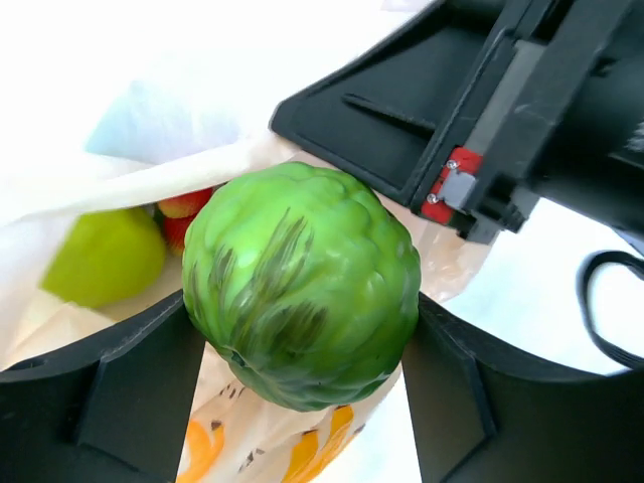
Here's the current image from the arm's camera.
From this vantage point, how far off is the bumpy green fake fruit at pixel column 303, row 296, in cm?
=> About 9.4 cm.
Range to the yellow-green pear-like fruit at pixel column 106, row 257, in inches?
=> The camera is 8.3 in from the yellow-green pear-like fruit at pixel column 106, row 257.
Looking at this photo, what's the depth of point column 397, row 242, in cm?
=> 10.9 cm, roughly.
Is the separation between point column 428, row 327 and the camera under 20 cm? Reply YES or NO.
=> YES.
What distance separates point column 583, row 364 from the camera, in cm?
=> Its depth is about 33.3 cm.
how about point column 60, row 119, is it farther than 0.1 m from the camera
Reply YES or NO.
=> YES.
